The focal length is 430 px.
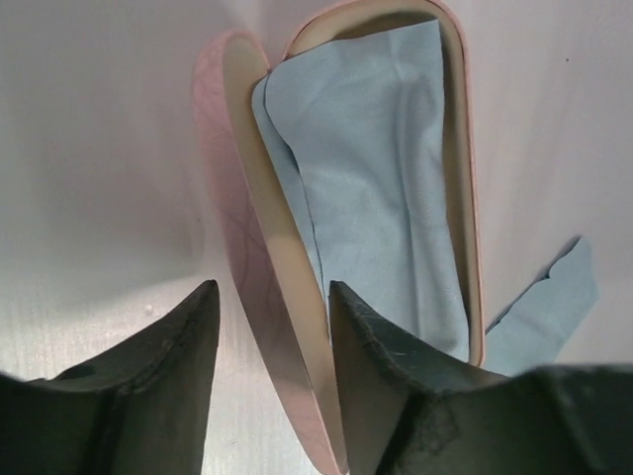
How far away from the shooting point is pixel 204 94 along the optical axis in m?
0.139

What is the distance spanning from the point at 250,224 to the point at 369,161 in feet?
0.162

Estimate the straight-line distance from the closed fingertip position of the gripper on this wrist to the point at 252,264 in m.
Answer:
0.012

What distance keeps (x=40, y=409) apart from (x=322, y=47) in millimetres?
136

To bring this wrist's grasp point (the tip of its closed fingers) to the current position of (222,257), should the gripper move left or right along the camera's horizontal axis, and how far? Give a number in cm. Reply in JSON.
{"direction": "left", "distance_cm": 2.1}

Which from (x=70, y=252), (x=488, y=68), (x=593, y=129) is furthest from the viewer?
(x=593, y=129)

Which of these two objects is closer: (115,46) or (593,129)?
(115,46)

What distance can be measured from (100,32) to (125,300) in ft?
0.283

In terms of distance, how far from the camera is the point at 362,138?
6.08 inches

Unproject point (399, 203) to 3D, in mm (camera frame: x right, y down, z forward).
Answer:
(32, -13, 169)

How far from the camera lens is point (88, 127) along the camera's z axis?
12.4 centimetres

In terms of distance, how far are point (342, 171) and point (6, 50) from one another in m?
0.109

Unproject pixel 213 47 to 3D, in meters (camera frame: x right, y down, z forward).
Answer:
(-0.034, -0.063, 0.139)

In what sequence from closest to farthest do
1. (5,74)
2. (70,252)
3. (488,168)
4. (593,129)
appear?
(5,74), (70,252), (488,168), (593,129)

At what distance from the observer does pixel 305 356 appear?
148mm

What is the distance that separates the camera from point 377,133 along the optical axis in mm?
155

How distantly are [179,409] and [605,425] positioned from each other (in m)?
0.071

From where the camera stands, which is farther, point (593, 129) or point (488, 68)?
point (593, 129)

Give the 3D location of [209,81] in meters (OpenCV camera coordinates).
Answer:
(-0.035, -0.051, 0.138)

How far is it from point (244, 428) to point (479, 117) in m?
0.187

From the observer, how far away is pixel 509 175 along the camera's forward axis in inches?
9.64

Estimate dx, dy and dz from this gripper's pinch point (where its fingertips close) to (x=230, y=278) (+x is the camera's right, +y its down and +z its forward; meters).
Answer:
(-0.019, -0.002, 0.018)

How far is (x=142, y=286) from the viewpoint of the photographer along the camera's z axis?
0.147 metres

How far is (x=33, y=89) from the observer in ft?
0.374

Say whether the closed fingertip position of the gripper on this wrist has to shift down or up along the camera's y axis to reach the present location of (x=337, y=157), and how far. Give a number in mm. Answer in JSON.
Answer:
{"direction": "up", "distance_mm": 47}

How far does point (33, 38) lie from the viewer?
11.1 centimetres

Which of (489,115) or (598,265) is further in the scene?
(598,265)
